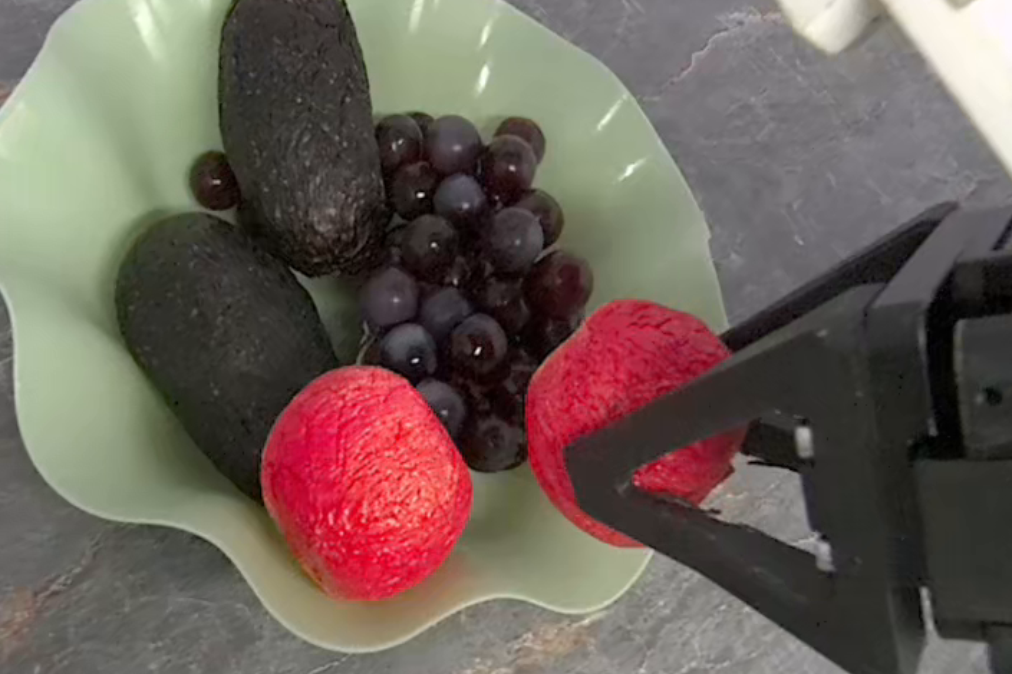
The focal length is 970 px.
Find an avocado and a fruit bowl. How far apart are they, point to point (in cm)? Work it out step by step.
Avocado: at (218, 321), depth ≈ 27.5 cm
Fruit bowl: at (104, 125), depth ≈ 29.2 cm
Offset in the image plane ≈ 6.9 cm
Depth offset = 29.2 - 27.5 = 1.7 cm
Distance = √(offset in the image plane² + depth offset²) = √(6.9² + 1.7²) = 7.1 cm
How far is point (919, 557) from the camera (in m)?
0.165
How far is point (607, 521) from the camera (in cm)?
22.2
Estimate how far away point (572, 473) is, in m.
0.225
